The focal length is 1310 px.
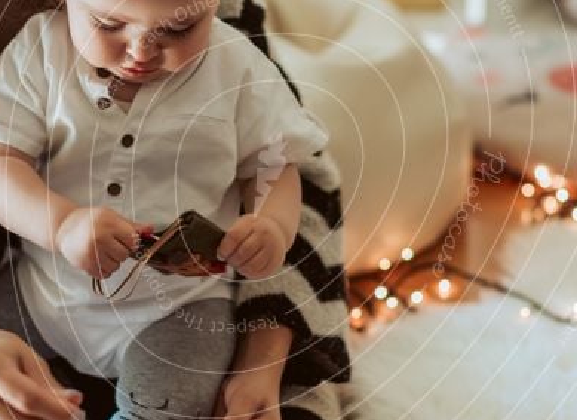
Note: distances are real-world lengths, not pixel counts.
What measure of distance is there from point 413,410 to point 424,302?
0.30ft

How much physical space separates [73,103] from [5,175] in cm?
5

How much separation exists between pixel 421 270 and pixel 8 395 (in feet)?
1.02

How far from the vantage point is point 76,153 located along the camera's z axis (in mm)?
627

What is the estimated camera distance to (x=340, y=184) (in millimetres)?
751

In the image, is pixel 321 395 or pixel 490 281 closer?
pixel 321 395

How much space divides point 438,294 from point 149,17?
0.34m

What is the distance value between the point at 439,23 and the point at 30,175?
1.56 feet

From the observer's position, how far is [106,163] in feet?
2.06

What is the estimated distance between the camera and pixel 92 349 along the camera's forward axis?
664 mm

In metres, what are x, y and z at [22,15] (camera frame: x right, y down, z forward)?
(-0.13, -0.10, 0.64)

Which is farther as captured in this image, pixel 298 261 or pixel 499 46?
pixel 499 46

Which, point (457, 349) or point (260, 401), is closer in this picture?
point (260, 401)

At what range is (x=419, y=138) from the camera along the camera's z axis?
2.80 ft

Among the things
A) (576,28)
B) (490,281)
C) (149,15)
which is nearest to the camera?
(149,15)

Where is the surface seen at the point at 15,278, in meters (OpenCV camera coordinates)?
(-0.14, 0.03, 0.67)

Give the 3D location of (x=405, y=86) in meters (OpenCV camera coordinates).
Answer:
(0.08, -0.08, 0.86)

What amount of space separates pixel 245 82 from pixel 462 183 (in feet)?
0.89

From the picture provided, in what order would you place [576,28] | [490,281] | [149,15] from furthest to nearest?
[576,28] → [490,281] → [149,15]

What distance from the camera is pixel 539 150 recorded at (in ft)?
3.22

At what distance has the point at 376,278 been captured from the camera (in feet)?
2.75

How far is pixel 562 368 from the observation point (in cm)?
83

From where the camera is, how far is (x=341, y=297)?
2.41ft
